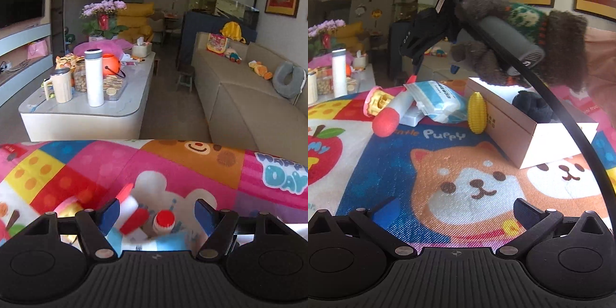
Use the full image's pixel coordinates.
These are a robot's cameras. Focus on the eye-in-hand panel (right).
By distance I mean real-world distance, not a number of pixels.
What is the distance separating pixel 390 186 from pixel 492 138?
0.17 m

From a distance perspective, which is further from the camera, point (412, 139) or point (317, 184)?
point (412, 139)

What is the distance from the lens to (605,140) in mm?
311

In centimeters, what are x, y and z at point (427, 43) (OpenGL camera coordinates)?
(-4.4, 14.7, -19.9)

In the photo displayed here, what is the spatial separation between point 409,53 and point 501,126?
0.17m

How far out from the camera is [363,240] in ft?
0.19

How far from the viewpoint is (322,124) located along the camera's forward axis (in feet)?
0.77

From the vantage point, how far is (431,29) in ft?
0.57

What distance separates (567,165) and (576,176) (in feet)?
0.08

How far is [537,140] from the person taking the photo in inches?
8.06

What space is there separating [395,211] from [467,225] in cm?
6.5

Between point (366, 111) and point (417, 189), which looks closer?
point (417, 189)

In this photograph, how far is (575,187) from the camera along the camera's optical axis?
8.44 inches

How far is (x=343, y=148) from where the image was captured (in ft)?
0.65

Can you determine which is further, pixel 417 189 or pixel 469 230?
pixel 417 189

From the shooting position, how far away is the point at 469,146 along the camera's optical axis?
0.828 ft

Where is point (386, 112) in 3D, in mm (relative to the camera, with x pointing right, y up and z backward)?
(-92, 52, -200)
